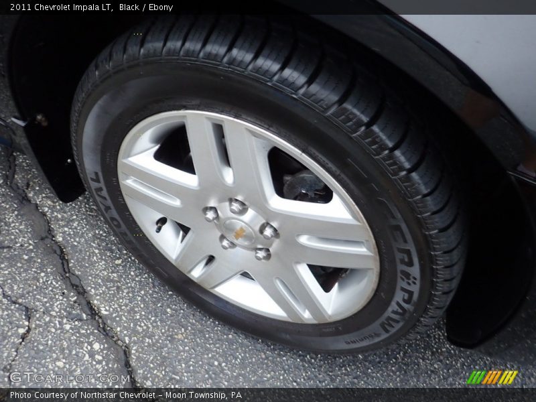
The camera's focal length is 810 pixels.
the center cap at (238, 232) z distance from camera (feet): 4
the wheel hub at (241, 226) depth from viewpoint (feet): 4
closer: point (57, 110) or point (228, 118): point (228, 118)
